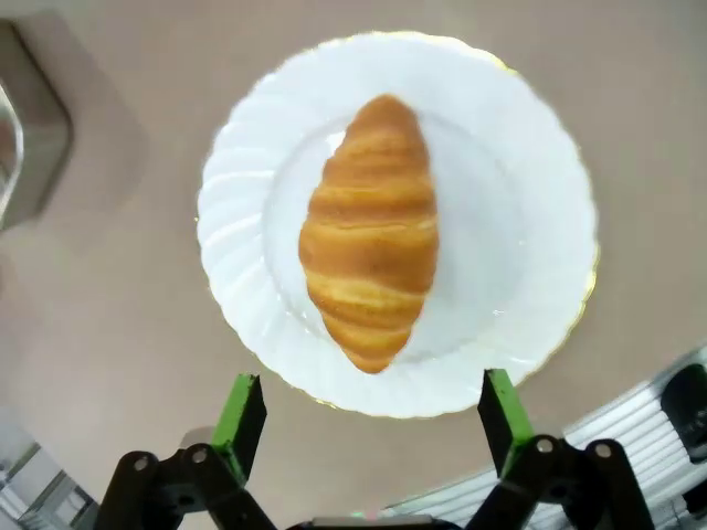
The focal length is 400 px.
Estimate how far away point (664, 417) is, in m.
0.38
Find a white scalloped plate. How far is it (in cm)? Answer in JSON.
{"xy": [530, 222], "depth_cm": 19.1}
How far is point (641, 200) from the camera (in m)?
0.18
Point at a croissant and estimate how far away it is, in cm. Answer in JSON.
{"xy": [369, 231], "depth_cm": 16.9}
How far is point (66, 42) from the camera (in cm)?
19.7
